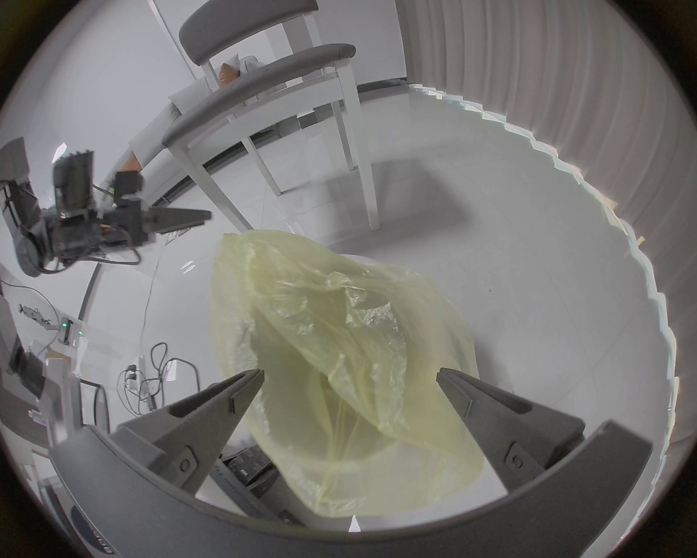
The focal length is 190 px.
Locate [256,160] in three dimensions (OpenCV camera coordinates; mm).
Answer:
(-351, -452, 604)

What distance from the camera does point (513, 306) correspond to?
13.90 inches

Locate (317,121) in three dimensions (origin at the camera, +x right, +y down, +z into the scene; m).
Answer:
(-0.236, -1.174, 1.142)

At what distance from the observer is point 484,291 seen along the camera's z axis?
1.271 feet

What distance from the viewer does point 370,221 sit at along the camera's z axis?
519 mm

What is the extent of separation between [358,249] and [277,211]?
1.318 feet

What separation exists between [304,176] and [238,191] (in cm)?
42.4

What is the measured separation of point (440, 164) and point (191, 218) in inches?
32.08

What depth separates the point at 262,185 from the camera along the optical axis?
85.2cm

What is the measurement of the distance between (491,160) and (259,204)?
1.04 metres

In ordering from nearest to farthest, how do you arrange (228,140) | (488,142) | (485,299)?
1. (228,140)
2. (485,299)
3. (488,142)

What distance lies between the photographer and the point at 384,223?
1.797 feet

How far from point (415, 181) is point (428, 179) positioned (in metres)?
0.05

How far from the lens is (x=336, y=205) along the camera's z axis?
2.082ft

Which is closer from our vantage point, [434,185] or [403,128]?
[434,185]

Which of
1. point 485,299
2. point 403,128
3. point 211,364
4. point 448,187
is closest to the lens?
point 485,299

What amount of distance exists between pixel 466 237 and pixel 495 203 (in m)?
0.20

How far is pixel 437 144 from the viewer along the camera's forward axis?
28.03 inches

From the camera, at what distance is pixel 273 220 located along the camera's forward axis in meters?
0.68

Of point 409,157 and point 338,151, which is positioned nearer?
point 409,157

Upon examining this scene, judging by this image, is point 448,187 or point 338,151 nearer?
point 448,187

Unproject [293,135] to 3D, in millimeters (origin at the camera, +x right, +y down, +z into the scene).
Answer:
(-403, -1037, 1134)

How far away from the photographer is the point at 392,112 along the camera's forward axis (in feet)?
3.33
